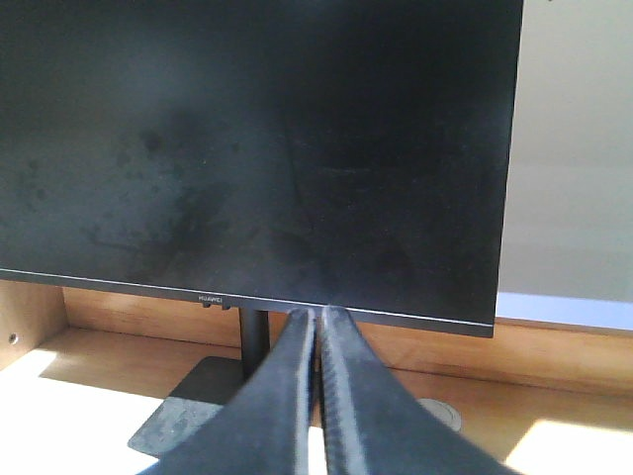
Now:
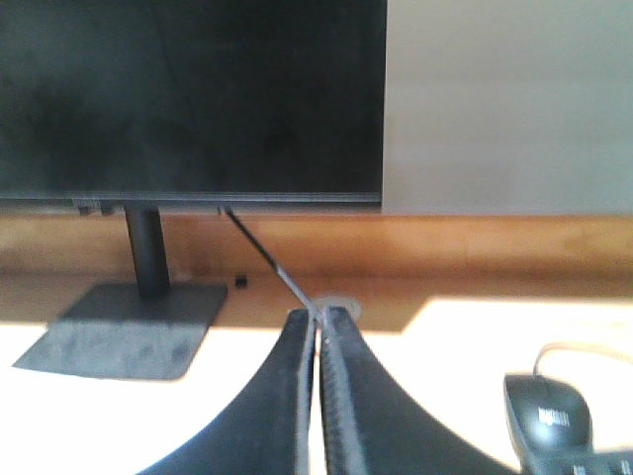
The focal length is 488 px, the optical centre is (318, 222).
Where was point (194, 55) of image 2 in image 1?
[319, 178]
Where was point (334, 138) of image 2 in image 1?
[448, 260]
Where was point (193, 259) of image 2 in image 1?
hidden
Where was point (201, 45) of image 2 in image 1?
[326, 170]
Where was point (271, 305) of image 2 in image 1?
hidden
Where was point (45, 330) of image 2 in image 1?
[159, 402]
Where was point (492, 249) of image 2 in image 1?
[609, 369]
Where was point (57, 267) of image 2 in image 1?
[171, 333]
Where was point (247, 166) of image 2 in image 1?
[358, 278]
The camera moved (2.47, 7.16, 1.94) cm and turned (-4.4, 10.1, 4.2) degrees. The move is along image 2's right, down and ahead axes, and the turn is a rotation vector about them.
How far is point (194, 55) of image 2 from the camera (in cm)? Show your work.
Same point in image 1: (319, 178)
Lens distortion: small
Corrected for the turn = (319, 178) rotated by (4.4, -10.1, -4.2) degrees = (227, 142)
Disparity in y = 142 − 55 = 87 px
Pixels from centre = 142 − 222 = -80 px
Depth = (focal length × move down − pixels from centre × move ahead) ÷ disparity = (488 × 7.16 − (-80) × 1.94) ÷ 87 = (3494.08 − (-155.2)) ÷ 87 = 3649.28 ÷ 87 = 41.9 cm
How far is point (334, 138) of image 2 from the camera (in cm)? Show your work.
Same point in image 1: (448, 260)
Lens distortion: small
Corrected for the turn = (448, 260) rotated by (4.4, -10.1, -4.2) degrees = (360, 216)
Disparity in y = 216 − 138 = 78 px
Pixels from centre = 216 − 222 = -6 px
Depth = (focal length × move down − pixels from centre × move ahead) ÷ disparity = (488 × 7.16 − (-6) × 1.94) ÷ 78 = (3494.08 − (-11.64)) ÷ 78 = 3505.72 ÷ 78 = 44.9 cm
